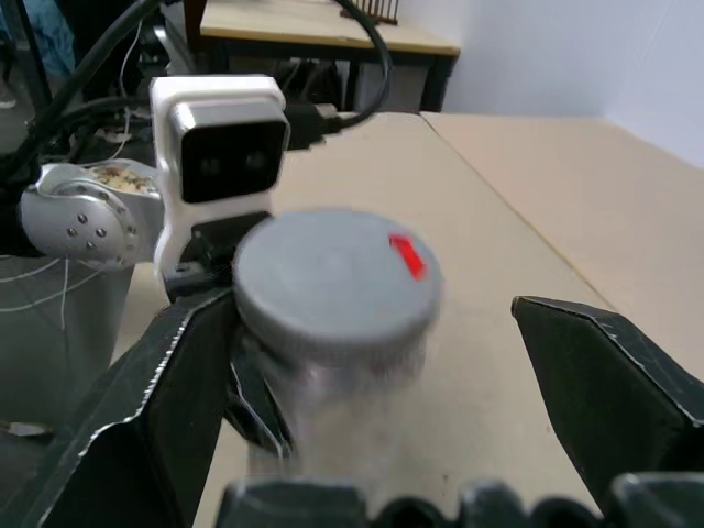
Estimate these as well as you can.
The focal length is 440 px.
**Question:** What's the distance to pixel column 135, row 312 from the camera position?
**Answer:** Roughly 0.298 meters.

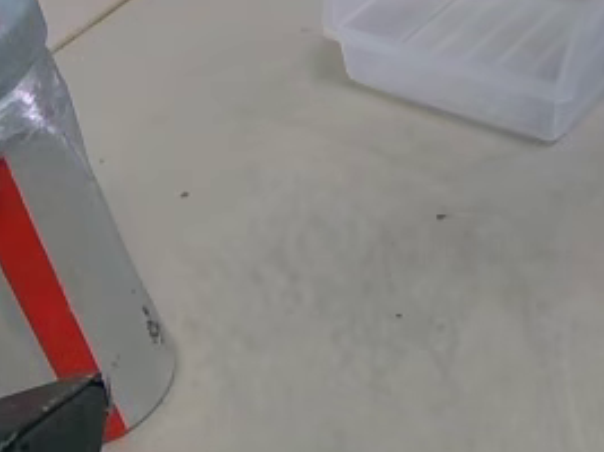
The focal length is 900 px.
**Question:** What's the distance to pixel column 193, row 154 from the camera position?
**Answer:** Roughly 0.318 meters.

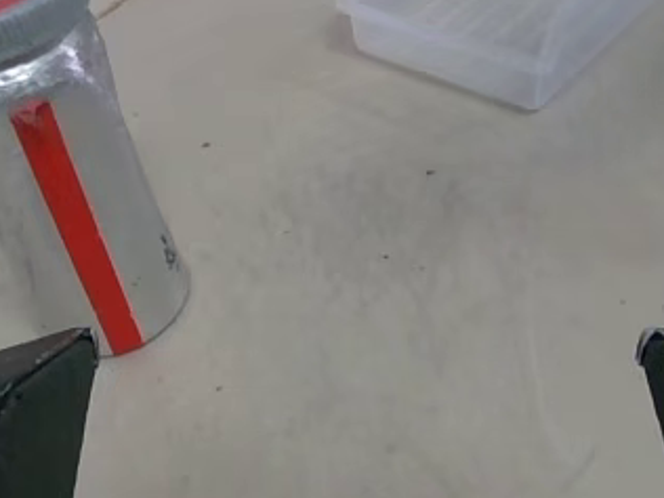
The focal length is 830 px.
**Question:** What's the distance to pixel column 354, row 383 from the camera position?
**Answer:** Roughly 0.225 meters.

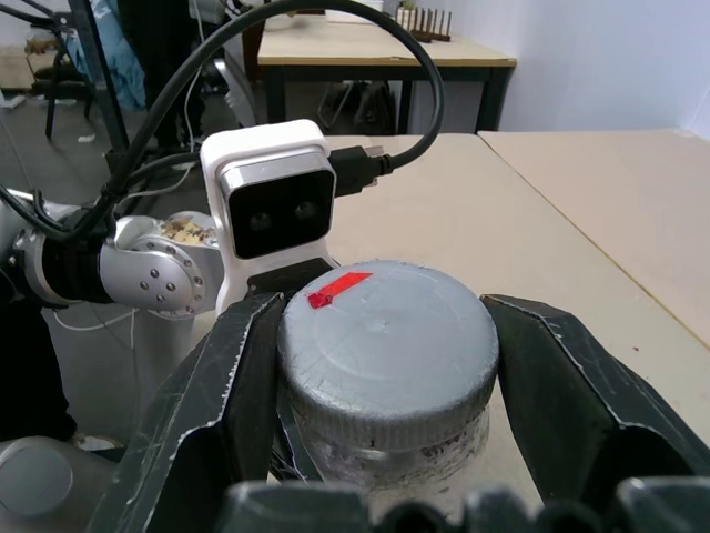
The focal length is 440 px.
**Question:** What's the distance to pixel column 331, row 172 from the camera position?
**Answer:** Roughly 0.158 meters.

